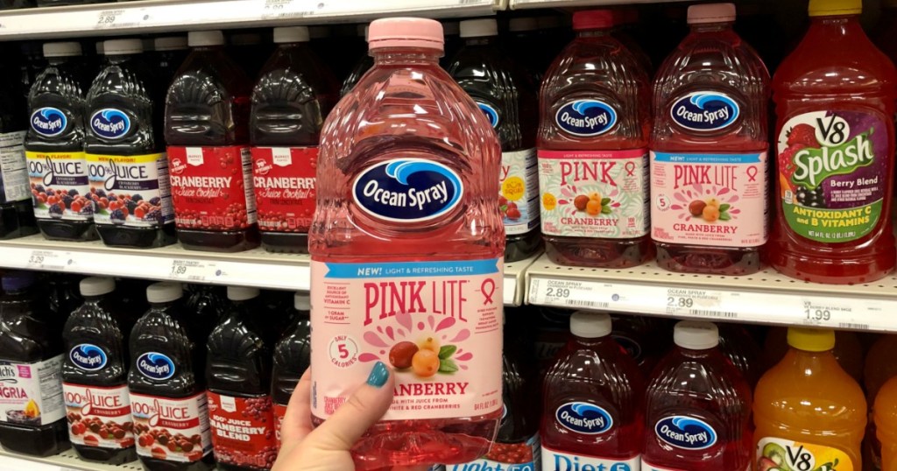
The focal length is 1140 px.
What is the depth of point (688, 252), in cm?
99.6
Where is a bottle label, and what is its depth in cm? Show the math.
Location: (410, 333)
Endpoints: (311, 325), (499, 345)
Apparent size = √((499 - 311)² + (345 - 325)²) = 189 px
Physical size ≈ 12.7 cm
Depth = focal length × physical size / apparent size = 1140 × 12.7 / 189 = 76.6 cm
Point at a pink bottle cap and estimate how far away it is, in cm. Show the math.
Location: (406, 33)
Endpoints: (368, 33), (442, 34)
Apparent size = √((442 - 368)² + (34 - 33)²) = 74 px
Physical size ≈ 4.9 cm
Depth = focal length × physical size / apparent size = 1140 × 4.9 / 74 = 75.5 cm
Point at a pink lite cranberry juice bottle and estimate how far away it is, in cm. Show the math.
Location: (409, 255)
Endpoints: (402, 18), (416, 463)
Apparent size = √((416 - 402)² + (463 - 18)²) = 445 px
Physical size ≈ 30.1 cm
Depth = focal length × physical size / apparent size = 1140 × 30.1 / 445 = 77.1 cm
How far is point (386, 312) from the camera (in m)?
0.76
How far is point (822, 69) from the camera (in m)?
0.91
